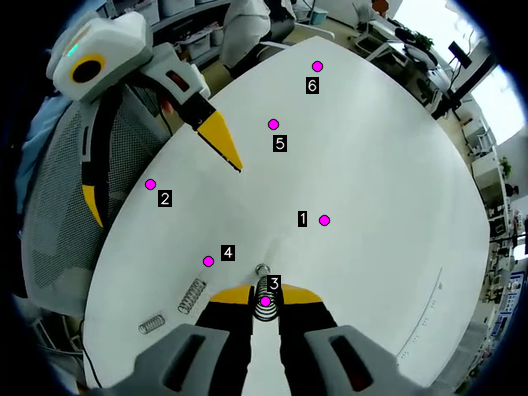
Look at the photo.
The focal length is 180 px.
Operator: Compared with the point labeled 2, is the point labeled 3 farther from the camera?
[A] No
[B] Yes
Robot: A
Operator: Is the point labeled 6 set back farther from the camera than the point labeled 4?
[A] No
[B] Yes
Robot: B
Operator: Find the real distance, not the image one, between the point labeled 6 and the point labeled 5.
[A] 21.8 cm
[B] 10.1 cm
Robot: A
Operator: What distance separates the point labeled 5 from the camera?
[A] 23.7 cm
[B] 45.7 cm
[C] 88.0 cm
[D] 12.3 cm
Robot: A
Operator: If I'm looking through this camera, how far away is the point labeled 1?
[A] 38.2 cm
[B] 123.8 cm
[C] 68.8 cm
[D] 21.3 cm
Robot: D
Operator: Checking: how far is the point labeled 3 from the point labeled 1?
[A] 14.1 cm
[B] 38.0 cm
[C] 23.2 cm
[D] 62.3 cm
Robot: A
